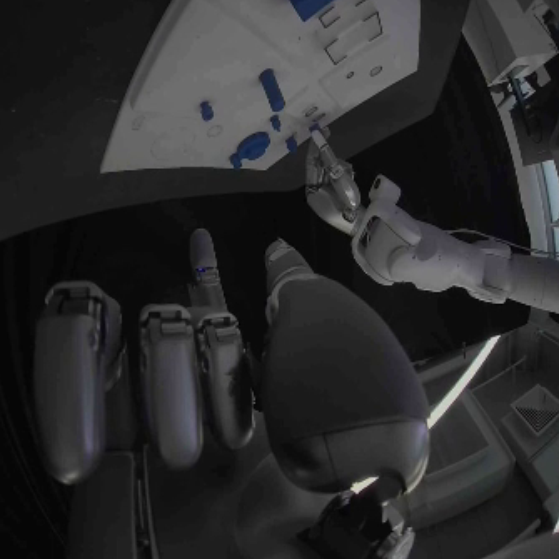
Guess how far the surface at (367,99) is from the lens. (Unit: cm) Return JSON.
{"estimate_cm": 38}
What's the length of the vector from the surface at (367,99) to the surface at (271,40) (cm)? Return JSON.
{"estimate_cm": 30}
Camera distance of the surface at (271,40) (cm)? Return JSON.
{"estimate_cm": 18}
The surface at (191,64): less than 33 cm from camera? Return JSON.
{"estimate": true}
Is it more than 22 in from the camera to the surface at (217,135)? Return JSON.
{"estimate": false}
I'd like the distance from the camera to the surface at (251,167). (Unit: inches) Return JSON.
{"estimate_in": 19}
